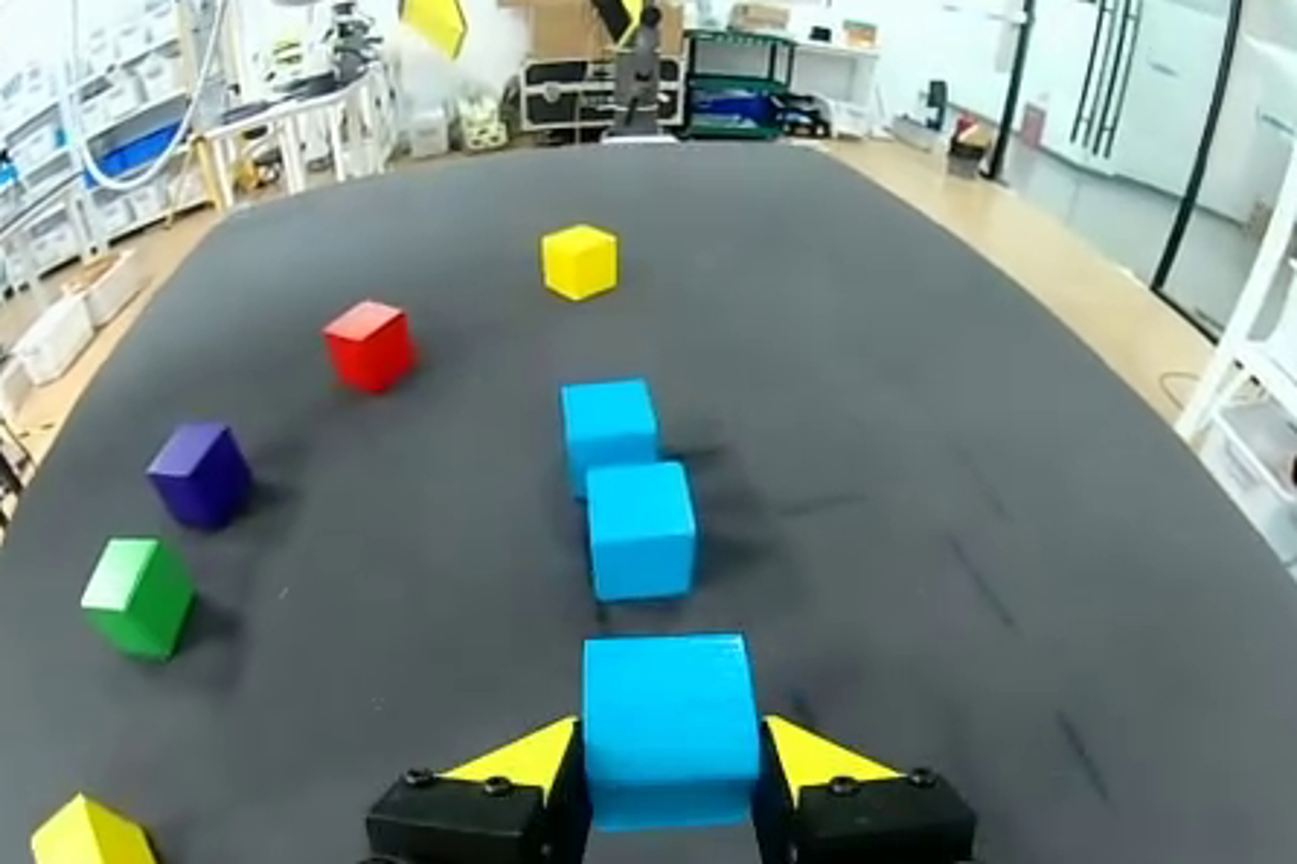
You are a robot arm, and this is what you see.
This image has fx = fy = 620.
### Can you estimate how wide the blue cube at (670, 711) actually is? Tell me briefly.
Maybe 29 millimetres.

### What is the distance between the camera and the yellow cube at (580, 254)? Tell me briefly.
Approximately 303 millimetres.

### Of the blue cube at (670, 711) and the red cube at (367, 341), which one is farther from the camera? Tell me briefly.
The red cube is the farther one.

